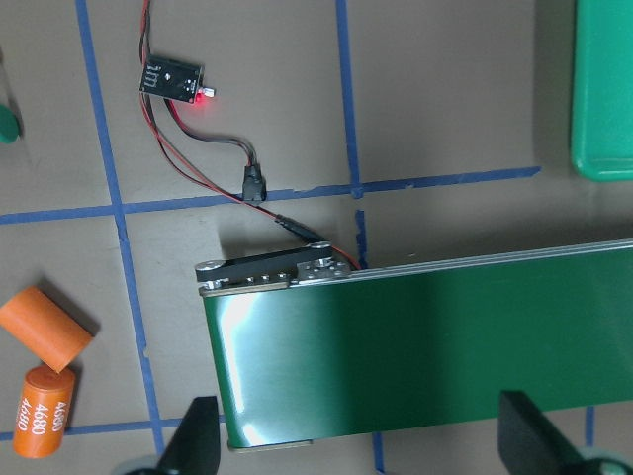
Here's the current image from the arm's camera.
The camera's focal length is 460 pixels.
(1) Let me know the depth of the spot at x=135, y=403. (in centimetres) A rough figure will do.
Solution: 50 centimetres
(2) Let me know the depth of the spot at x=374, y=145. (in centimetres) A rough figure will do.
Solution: 45 centimetres
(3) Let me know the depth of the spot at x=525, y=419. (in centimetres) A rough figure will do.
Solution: 13 centimetres
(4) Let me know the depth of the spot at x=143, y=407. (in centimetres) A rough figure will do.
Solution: 50 centimetres
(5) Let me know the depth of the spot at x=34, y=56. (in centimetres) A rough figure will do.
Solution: 43 centimetres
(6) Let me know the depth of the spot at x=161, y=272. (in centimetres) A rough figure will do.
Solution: 47 centimetres
